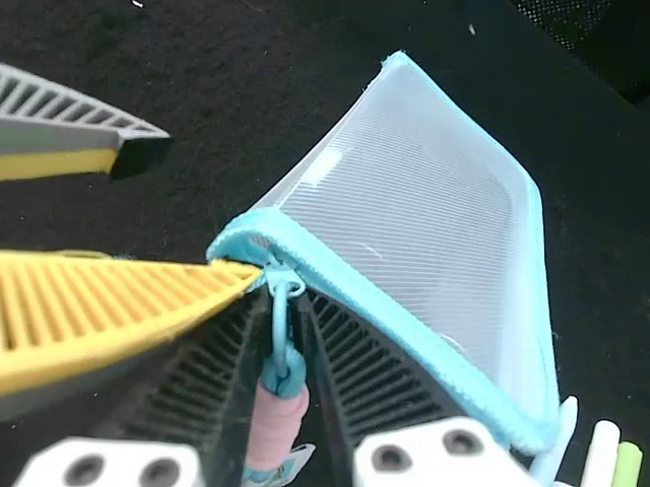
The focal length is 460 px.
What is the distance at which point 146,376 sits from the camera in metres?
0.093

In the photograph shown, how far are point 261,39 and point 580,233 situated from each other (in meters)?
0.256

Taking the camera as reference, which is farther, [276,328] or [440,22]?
[440,22]

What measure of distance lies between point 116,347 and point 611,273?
29.9 cm

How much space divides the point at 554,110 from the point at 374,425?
0.338 m

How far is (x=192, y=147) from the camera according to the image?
0.278 meters

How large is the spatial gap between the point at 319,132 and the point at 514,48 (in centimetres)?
19.3

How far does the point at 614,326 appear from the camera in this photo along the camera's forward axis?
0.276m

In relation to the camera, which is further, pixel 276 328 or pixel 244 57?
pixel 244 57

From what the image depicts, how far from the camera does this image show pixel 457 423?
0.082m

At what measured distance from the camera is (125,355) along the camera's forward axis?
93 millimetres

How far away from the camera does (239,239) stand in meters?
0.138

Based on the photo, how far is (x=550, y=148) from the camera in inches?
13.08

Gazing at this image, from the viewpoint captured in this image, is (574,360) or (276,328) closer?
(276,328)

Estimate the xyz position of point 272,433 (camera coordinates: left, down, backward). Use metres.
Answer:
(0.018, 0.057, -0.138)

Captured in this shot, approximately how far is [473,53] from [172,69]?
0.227 metres

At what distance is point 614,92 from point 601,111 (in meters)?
0.032

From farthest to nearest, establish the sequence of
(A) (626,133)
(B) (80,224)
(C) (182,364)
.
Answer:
(A) (626,133), (B) (80,224), (C) (182,364)

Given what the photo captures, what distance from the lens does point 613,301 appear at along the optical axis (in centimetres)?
28.3

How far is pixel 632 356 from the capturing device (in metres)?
0.271

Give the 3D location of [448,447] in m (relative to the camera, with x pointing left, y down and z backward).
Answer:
(-0.020, 0.035, -0.080)

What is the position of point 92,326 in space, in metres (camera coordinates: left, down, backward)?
(0.048, 0.016, -0.091)

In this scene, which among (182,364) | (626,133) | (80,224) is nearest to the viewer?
(182,364)
